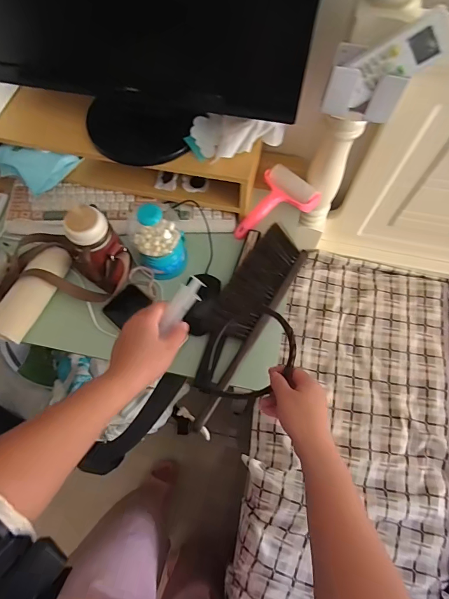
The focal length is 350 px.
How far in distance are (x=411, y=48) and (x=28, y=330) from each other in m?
0.68

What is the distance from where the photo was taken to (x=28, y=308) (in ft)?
1.97

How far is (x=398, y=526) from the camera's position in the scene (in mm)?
674

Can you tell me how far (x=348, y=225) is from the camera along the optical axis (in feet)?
2.67

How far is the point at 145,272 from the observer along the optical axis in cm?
63.3

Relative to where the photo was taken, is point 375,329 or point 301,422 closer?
point 301,422

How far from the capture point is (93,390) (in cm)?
35.8

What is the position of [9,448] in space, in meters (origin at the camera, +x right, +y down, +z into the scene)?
(-0.183, 0.127, 0.303)

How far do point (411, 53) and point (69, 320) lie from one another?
637 millimetres

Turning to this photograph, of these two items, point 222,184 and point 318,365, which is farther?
point 318,365

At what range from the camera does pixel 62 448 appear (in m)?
0.33

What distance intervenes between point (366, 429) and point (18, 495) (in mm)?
652

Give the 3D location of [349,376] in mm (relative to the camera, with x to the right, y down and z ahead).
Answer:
(274, 168, 778)

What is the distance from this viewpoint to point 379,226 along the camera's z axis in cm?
80.8

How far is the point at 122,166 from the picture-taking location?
69.0 centimetres

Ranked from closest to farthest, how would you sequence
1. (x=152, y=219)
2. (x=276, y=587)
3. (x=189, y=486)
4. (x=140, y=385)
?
1. (x=140, y=385)
2. (x=152, y=219)
3. (x=276, y=587)
4. (x=189, y=486)

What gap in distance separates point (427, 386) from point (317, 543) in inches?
21.86

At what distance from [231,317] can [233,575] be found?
535mm

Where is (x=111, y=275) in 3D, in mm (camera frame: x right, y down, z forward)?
(-187, -41, 588)

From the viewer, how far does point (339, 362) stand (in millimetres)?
790

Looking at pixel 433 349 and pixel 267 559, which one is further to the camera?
pixel 433 349

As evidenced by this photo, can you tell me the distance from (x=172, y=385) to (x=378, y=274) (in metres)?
0.57

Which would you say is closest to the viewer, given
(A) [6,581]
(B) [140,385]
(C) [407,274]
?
(A) [6,581]
